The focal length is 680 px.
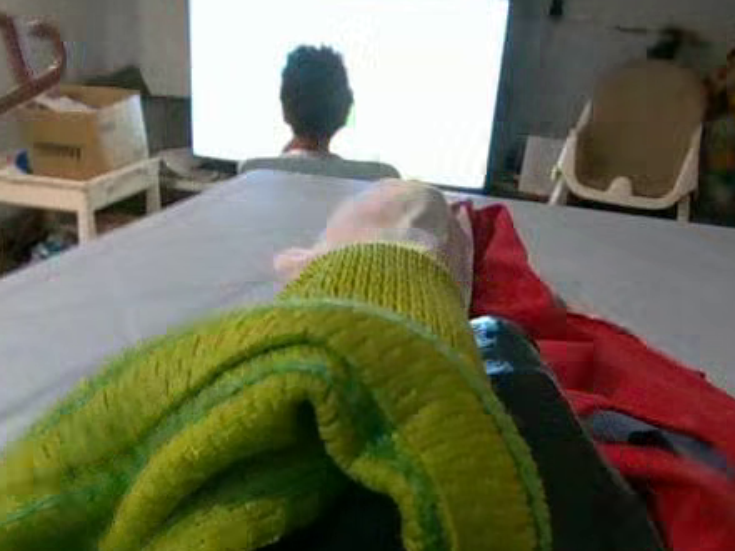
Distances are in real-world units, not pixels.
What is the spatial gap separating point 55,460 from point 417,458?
0.031 meters

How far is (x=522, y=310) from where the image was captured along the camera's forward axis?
0.383 meters

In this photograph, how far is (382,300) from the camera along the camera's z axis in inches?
2.93

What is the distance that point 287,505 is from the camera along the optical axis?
0.182ft

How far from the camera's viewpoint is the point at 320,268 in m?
0.087

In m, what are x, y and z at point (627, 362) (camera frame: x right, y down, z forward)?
(0.145, 0.049, 0.370)

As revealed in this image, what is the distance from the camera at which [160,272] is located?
0.523 metres

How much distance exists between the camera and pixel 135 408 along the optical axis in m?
0.056

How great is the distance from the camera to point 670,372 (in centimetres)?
38.0

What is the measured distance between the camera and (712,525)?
239mm

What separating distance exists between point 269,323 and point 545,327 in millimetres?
342

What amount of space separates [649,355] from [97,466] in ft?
1.290

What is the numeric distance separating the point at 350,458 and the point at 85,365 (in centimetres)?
36.3

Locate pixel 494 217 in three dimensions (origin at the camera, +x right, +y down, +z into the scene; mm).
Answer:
(86, -39, 455)

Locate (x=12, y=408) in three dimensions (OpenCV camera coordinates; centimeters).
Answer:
(-17.7, 6.7, 33.4)

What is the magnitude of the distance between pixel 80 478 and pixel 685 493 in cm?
24.6

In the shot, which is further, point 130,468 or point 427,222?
point 427,222

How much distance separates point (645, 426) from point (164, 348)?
26.2 cm

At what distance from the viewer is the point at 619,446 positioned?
0.262 metres

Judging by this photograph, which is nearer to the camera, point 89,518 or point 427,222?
point 89,518
